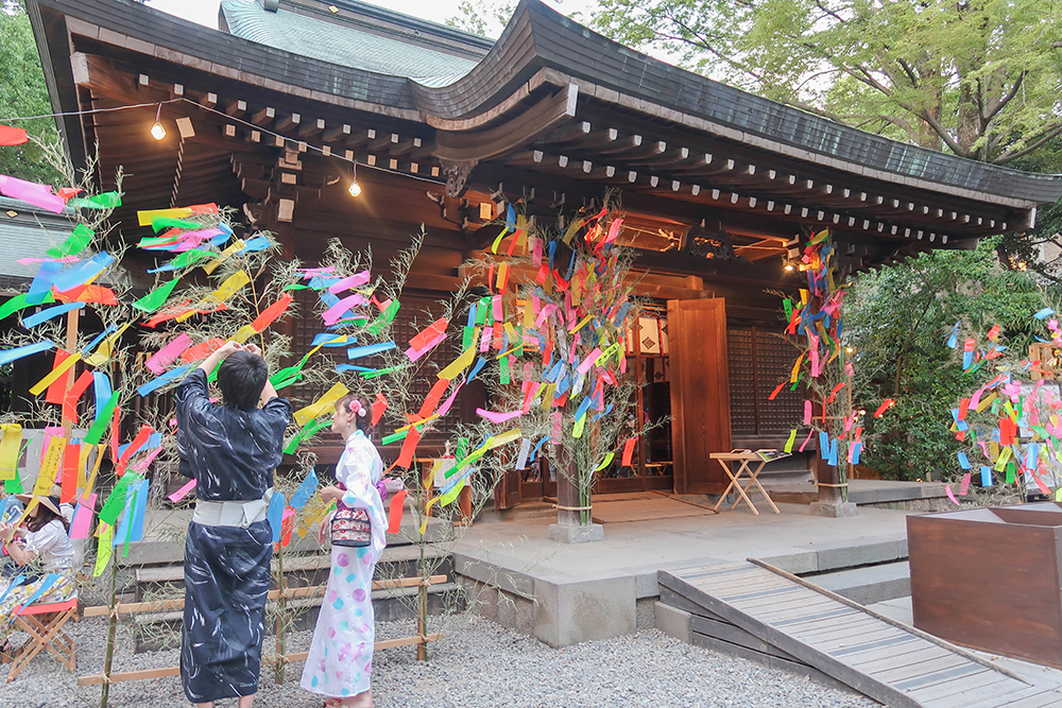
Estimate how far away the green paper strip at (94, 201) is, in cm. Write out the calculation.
Edge pixels: (69, 204), (120, 195)
True size: about 20.9 cm
Size in the image = sqrt((120 - 69)^2 + (204 - 195)^2) = 52 px
Focal length: about 660 px
Depth = focal length * true size / size in the image = 660 * 20.9 / 52 = 265.3 cm
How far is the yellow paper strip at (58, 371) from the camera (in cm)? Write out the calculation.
Edge pixels: (32, 394), (80, 353)
True size: about 25.5 cm
Size in the image = sqrt((80 - 32)^2 + (394 - 353)^2) = 63 px
Depth = focal length * true size / size in the image = 660 * 25.5 / 63 = 267.1 cm
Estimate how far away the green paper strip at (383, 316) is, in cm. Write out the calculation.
Edge pixels: (400, 302), (369, 333)
True size: about 22.5 cm
Size in the image = sqrt((400 - 369)^2 + (333 - 302)^2) = 44 px
Depth = focal length * true size / size in the image = 660 * 22.5 / 44 = 337.5 cm
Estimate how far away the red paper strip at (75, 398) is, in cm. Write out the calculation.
Edge pixels: (85, 370), (64, 423)
True size: about 24.0 cm
Size in the image = sqrt((85 - 64)^2 + (423 - 370)^2) = 57 px
Depth = focal length * true size / size in the image = 660 * 24.0 / 57 = 277.9 cm
